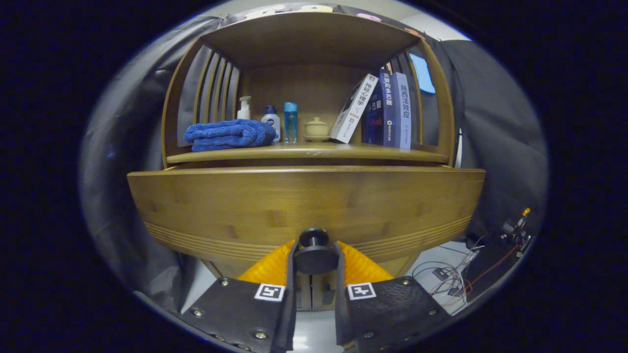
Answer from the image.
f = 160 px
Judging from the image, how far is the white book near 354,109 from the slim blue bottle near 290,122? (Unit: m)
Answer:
about 0.197 m
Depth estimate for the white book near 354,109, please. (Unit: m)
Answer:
about 0.369 m
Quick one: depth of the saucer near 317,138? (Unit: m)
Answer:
about 0.454 m
